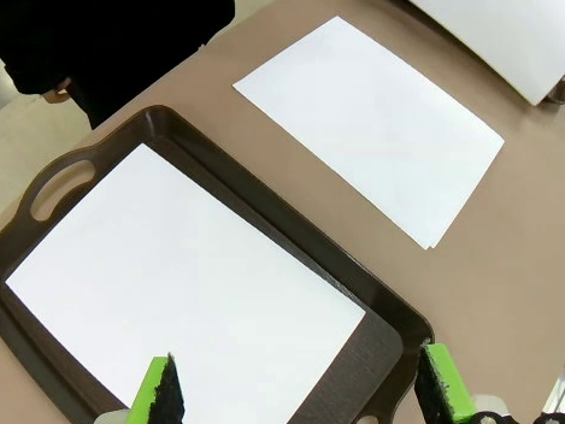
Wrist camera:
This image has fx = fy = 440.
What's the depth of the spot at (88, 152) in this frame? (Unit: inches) Approximately 16.7 inches.
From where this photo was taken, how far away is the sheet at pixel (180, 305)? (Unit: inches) Approximately 15.5 inches.
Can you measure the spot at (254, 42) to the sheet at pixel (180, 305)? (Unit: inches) Approximately 14.0 inches.
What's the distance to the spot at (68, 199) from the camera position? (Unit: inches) Approximately 16.5 inches.
